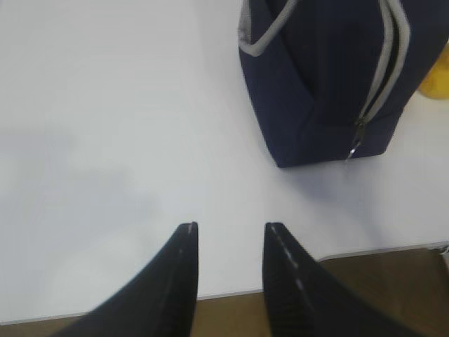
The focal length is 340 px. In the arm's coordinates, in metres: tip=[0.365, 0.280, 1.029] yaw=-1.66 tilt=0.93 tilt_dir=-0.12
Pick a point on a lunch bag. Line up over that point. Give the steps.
Lunch bag: at (330, 77)
Spot straight below the gripper: (217, 328)
Offset right in the picture: about 0.091 m
Offset up in the picture: about 0.180 m
Picture right, in the arm's axes = (cos(yaw), sin(yaw)) = (cos(-1.66), sin(-1.66)) = (-0.089, -0.996)
Picture up, in the arm's axes = (-sin(yaw), cos(yaw)) = (0.996, -0.089)
Move = offset right * picture right + offset up * picture up = 0.091 * (-0.089, -0.996) + 0.180 * (0.996, -0.089) = (0.171, -0.107) m
New position = tip + move = (0.365, 0.280) + (0.171, -0.107) = (0.536, 0.173) m
Distance to move = sqrt(0.171^2 + (-0.107)^2) = 0.202 m
Lined up to begin with (within 0.02 m)? 0.202 >= 0.02, so no
